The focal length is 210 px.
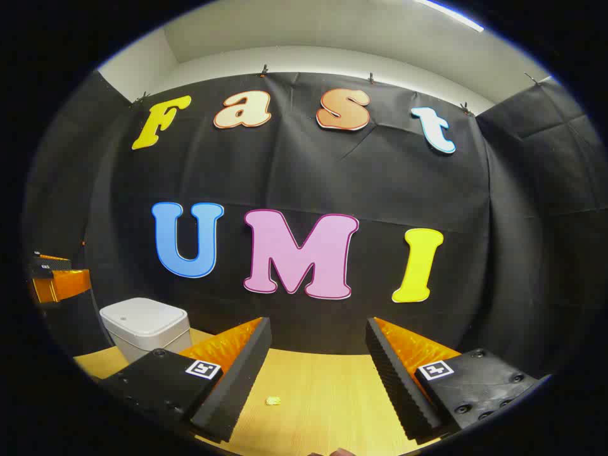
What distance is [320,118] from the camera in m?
0.653

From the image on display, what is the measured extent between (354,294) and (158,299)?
0.778 metres

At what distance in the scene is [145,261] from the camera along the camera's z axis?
609mm

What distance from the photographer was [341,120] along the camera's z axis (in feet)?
2.130

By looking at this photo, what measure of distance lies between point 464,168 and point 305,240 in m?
0.707

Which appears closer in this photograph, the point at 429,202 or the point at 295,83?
the point at 429,202

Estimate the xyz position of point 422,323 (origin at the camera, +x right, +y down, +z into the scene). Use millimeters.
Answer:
(446, 413, 594)

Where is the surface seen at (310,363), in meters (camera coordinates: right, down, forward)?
(0.015, 0.548, 0.575)

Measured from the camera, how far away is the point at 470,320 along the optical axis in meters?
0.577

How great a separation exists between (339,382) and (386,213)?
645mm

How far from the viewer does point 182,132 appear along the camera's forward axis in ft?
2.045

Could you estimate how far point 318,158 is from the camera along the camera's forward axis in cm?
61.7

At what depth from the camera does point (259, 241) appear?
0.609 metres

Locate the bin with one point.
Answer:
(146, 326)

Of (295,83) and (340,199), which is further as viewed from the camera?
(295,83)

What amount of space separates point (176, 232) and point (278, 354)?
0.634 metres

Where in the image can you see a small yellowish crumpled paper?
(273, 400)

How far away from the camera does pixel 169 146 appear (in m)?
0.612
